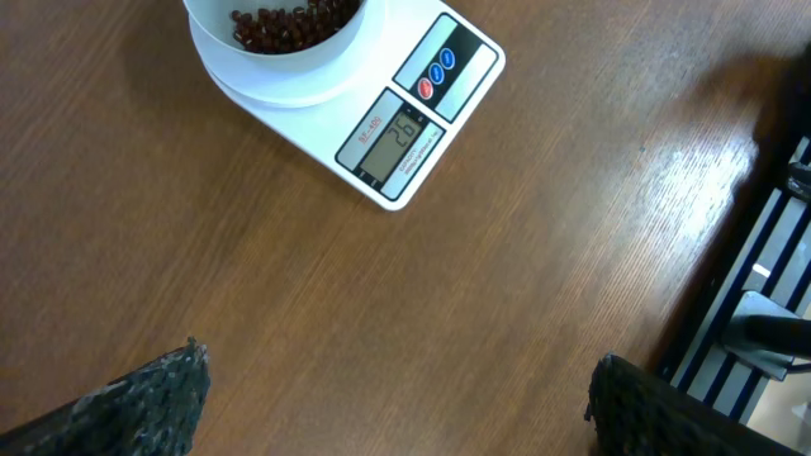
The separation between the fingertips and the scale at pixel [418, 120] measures twenty-four centimetres.
